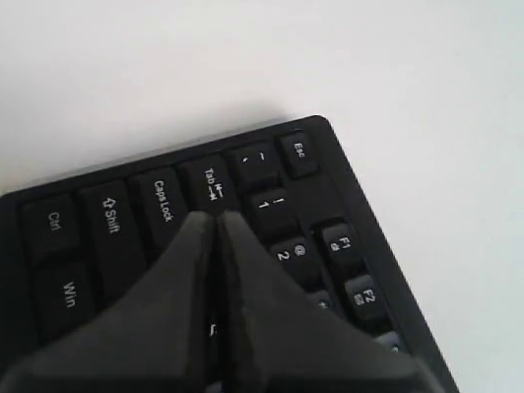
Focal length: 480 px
The side of the gripper that the black keyboard at x=67, y=244 is on is the left.
Looking down the gripper's axis, the fingertips are behind the black keyboard at x=67, y=244 by 4.0 cm.
